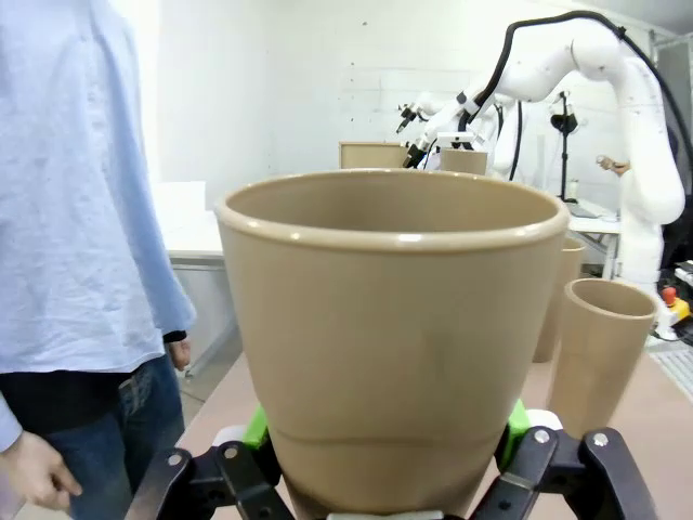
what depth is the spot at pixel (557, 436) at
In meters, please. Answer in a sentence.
The spot at pixel (557, 436) lies at roughly 0.086 m from the camera.
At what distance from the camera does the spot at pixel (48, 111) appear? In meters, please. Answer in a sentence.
The spot at pixel (48, 111) appears at a camera distance of 0.308 m.
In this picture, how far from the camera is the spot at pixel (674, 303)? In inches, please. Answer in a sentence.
The depth of the spot at pixel (674, 303) is 30.5 in.
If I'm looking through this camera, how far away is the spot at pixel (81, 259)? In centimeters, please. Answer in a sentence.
The camera is separated from the spot at pixel (81, 259) by 36.2 cm.
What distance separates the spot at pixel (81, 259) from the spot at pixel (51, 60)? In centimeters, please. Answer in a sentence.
A straight line from the spot at pixel (81, 259) to the spot at pixel (51, 60) would be 23.4 cm long.
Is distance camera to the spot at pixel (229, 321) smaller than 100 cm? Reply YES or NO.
NO.
